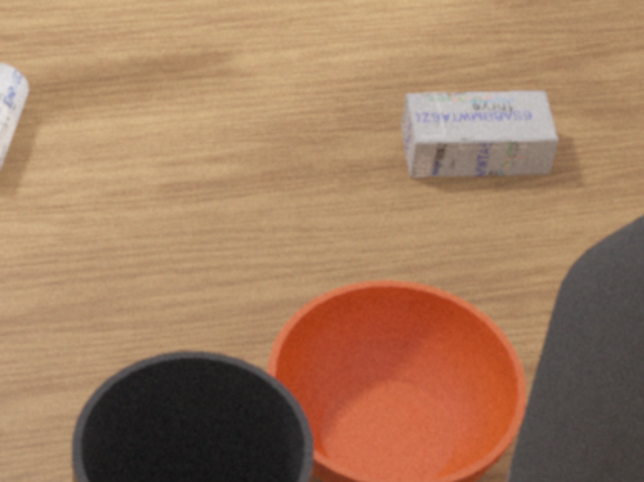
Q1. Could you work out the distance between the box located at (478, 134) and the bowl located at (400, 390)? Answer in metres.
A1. about 0.139 metres

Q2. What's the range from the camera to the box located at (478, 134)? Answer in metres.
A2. about 0.859 metres

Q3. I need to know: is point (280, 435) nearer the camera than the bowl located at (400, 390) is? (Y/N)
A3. Y

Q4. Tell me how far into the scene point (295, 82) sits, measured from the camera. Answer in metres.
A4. about 0.905 metres

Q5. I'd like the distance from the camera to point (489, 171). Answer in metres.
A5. about 0.872 metres

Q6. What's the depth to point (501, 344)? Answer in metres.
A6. about 0.758 metres

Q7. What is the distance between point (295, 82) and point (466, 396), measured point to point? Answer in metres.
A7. about 0.204 metres

